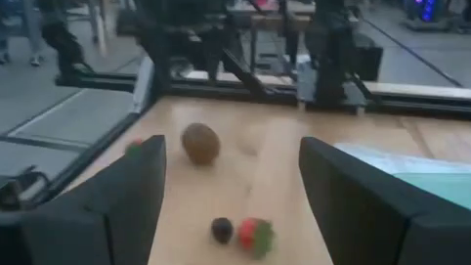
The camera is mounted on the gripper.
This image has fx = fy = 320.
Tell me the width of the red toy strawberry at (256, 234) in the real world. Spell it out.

Three centimetres.

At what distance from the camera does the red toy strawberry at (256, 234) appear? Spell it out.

Thirty centimetres.

